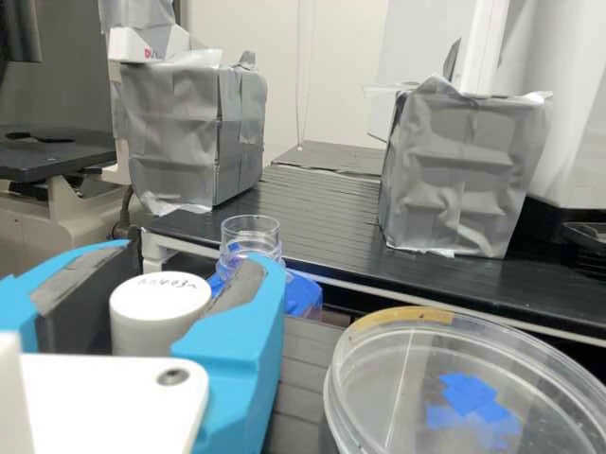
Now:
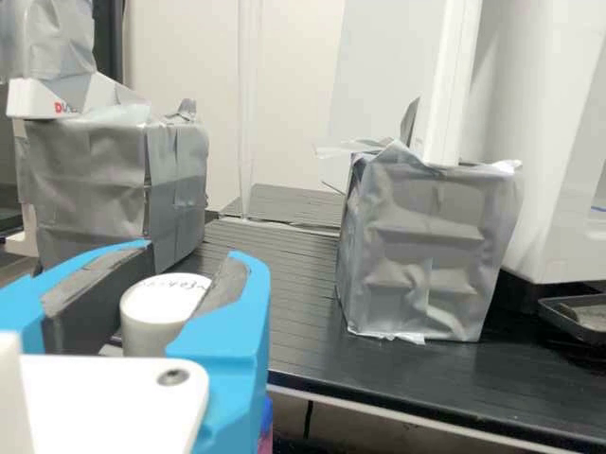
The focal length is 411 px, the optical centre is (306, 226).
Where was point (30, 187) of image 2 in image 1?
[123, 123]
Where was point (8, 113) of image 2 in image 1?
[109, 57]
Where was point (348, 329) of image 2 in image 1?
[387, 244]
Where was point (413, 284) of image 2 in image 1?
[446, 205]
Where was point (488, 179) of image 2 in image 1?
[519, 108]
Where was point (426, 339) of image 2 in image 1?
[456, 254]
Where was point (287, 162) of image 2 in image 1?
[333, 123]
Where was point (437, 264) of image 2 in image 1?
[469, 187]
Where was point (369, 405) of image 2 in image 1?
[402, 293]
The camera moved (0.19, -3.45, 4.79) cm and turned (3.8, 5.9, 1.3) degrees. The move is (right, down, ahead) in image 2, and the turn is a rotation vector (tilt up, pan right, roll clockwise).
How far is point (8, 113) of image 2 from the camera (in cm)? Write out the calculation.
In image 1: (109, 57)
Lens distortion: small
With the camera's turn undone = (109, 57) rotated by (-3.8, -5.9, -1.3) degrees = (56, 85)
Parallax in x = 56 − 8 = 48 px
Pixels from centre = 56 − 306 = -250 px
Depth = (focal length × move right − pixels from centre × move ahead) / parallax = (411 × 0.19 − (-250) × 4.79) / 48 = (78.09 − (-1197.5)) / 48 = 1275.59 / 48 = 26.6 cm
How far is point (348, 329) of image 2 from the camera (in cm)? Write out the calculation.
In image 1: (387, 244)
Lens distortion: small
With the camera's turn undone = (387, 244) rotated by (-3.8, -5.9, -1.3) degrees = (345, 270)
Parallax in y = 270 − 329 = -59 px
Pixels from centre = 270 − 226 = 44 px
Depth = (focal length × move down − pixels from centre × move ahead) / parallax = (411 × (-3.45) − 44 × 4.79) / (-59) = (-1417.95 − 210.76) / (-59) = -1628.71 / (-59) = 27.6 cm
